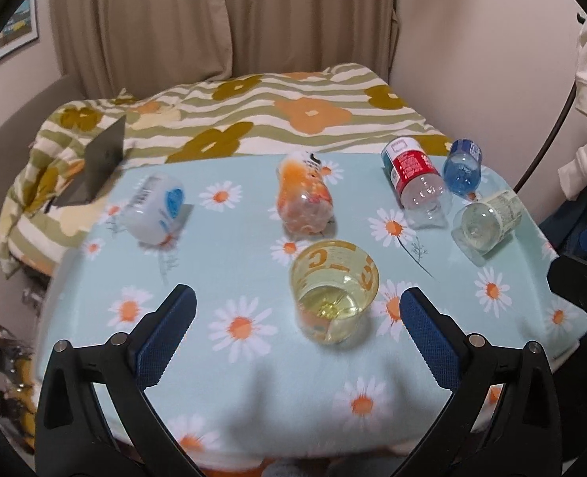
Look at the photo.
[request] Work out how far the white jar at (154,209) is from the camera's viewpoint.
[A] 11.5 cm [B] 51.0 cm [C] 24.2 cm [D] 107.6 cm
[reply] C
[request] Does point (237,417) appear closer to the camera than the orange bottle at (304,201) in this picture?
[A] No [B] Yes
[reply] B
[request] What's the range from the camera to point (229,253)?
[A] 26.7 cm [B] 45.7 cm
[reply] A
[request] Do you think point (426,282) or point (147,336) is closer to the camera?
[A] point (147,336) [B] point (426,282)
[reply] A
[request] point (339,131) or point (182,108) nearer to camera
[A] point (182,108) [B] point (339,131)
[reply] B
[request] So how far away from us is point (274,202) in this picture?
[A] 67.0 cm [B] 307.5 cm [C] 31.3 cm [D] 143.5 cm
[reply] C
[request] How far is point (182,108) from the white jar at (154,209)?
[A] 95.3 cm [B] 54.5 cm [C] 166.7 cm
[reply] A
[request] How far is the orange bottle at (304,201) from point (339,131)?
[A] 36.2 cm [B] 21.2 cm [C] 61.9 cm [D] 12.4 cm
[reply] C
